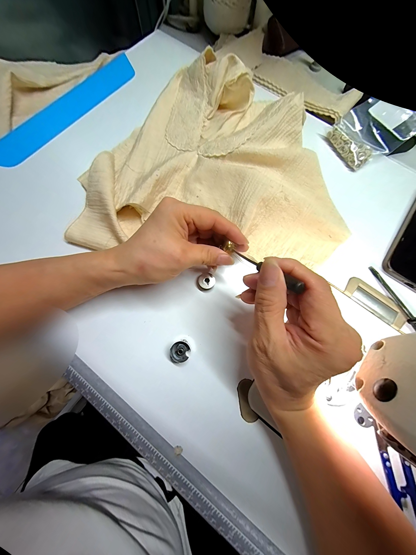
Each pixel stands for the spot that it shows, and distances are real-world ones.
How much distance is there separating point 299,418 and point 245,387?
0.221ft

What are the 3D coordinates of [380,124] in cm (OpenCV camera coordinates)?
(26.2, -23.1, 28.3)

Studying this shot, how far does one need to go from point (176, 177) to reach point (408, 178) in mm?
348

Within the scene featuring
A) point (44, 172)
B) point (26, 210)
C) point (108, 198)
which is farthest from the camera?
point (26, 210)

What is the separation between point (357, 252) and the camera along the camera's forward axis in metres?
0.251

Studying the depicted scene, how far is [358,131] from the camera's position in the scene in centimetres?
28.9

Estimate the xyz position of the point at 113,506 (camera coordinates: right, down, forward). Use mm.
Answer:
(-126, 305, 249)

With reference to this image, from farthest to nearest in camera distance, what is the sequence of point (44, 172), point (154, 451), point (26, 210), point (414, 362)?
point (26, 210), point (44, 172), point (154, 451), point (414, 362)

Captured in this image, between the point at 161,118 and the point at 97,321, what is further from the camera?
the point at 161,118

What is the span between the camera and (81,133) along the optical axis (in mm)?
329

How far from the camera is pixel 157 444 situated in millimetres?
195

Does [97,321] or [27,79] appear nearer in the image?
[97,321]

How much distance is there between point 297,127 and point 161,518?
598mm

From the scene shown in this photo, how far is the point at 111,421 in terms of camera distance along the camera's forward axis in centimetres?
21.1

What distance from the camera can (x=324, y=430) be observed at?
151mm

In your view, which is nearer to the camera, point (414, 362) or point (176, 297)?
point (414, 362)

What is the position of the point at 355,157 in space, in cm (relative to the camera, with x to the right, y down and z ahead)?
(21.8, -17.7, 27.6)

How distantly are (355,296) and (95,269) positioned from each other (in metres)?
0.302

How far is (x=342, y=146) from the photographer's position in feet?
0.929

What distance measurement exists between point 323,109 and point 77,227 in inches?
16.40

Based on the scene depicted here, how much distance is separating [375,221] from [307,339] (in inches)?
9.56

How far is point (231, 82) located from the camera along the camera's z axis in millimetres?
278

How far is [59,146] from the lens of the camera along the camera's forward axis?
1.038 feet
